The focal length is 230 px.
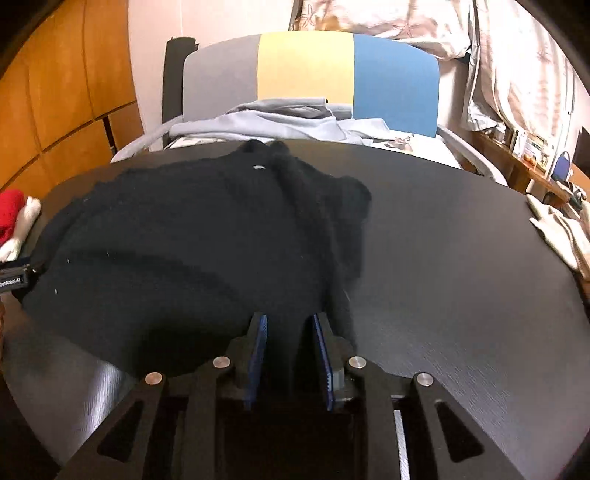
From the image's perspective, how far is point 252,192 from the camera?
0.207 metres

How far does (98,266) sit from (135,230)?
1.91 inches

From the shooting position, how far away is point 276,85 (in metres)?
0.706

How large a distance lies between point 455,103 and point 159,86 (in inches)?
65.97

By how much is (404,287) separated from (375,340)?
2.05 inches

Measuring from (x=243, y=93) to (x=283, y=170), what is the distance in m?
0.788

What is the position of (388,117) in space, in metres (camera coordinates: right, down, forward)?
(0.392, -0.550, 0.714)

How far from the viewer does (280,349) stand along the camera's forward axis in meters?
0.116

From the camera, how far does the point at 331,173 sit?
0.279 meters

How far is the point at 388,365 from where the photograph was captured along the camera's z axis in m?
0.115

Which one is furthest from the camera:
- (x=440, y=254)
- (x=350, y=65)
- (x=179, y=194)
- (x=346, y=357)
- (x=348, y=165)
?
(x=350, y=65)

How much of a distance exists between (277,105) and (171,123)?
0.480 meters

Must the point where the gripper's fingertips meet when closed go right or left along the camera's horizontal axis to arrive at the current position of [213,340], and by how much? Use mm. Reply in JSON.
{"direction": "left", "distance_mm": 44}

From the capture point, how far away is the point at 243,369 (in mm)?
72

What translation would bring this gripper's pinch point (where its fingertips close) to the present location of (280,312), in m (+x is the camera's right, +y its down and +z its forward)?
(-0.006, -0.004, 0.001)

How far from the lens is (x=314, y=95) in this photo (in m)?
0.713

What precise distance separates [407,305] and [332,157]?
25.9cm

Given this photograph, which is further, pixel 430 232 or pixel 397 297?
pixel 430 232

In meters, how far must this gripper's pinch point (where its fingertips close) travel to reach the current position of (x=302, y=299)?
0.015

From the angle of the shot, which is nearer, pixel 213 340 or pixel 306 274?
pixel 213 340

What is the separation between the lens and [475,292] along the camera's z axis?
0.145 metres

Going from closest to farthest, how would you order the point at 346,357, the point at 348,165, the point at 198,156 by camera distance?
the point at 346,357 < the point at 348,165 < the point at 198,156

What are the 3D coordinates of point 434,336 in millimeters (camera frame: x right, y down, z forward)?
(99, 54, 125)

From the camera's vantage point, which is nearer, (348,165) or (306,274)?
(306,274)

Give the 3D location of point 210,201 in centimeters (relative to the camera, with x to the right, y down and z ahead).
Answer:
(-7.5, -5.3, 20.2)

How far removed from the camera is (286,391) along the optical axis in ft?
0.337

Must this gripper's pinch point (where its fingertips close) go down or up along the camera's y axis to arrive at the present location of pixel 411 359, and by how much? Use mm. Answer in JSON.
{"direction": "down", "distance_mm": 28}
